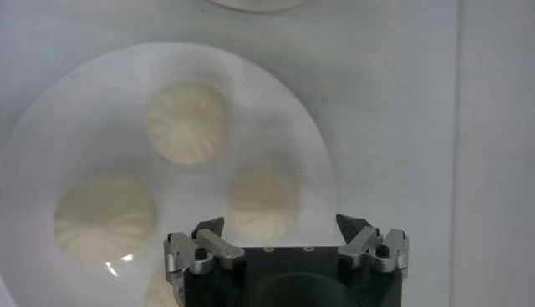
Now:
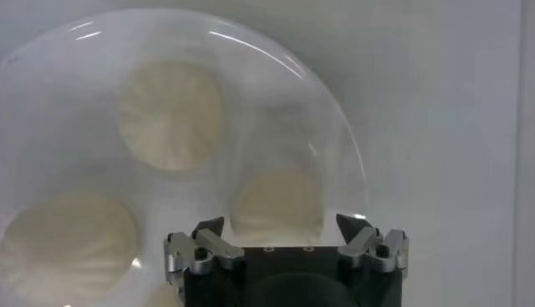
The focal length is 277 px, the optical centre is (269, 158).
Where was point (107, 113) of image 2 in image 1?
[137, 119]
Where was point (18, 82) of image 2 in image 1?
[77, 93]
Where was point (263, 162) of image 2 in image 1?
[255, 161]
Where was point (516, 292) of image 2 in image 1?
[453, 274]
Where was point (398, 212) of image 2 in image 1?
[360, 206]
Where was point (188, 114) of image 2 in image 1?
[198, 122]
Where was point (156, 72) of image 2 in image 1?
[177, 89]
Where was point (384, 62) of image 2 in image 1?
[349, 89]
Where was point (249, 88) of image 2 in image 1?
[246, 105]
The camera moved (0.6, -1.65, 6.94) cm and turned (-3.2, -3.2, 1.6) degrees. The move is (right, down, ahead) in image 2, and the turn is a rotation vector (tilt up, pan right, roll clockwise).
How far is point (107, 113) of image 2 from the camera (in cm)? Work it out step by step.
In image 1: (137, 119)
Lens distortion: small
Corrected for the turn = (137, 119) rotated by (3.2, 3.2, -1.6) degrees = (153, 108)
Parallax in x = 153 − 107 = 46 px
Pixels from centre = 153 − 269 = -116 px
Depth = (focal length × move right − pixels from centre × move ahead) / parallax = (277 × 0.6 − (-116) × 6.94) / 46 = (166.2 − (-805.04)) / 46 = 971.24 / 46 = 21.1 cm
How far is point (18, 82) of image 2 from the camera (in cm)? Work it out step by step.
In image 1: (77, 93)
Lens distortion: small
Corrected for the turn = (77, 93) rotated by (3.2, 3.2, -1.6) degrees = (95, 84)
Parallax in x = 95 − 18 = 77 px
Pixels from centre = 95 − 269 = -174 px
Depth = (focal length × move right − pixels from centre × move ahead) / parallax = (277 × 0.6 − (-174) × 6.94) / 77 = (166.2 − (-1207.56)) / 77 = 1373.76 / 77 = 17.8 cm
